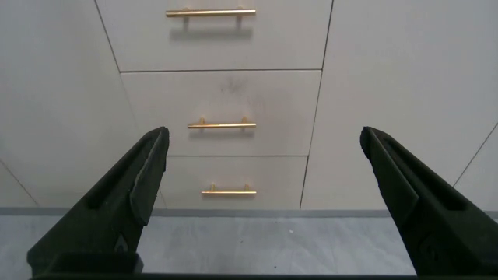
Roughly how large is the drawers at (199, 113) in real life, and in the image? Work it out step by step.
True span ≈ 40.6 cm
Edge pixels: (135, 113), (313, 113)
Span in the image = 313 - 135 = 178 px
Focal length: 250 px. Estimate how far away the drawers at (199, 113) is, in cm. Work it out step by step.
Depth = focal length · true span / span in the image = 250 · 40.6 / 178 = 57.0 cm
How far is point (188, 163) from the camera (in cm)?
68.8
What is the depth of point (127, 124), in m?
0.602
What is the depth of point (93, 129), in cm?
61.9
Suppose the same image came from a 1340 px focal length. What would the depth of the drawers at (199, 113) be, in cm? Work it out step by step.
Depth = focal length · true span / span in the image = 1340 · 40.6 / 178 = 305.6 cm
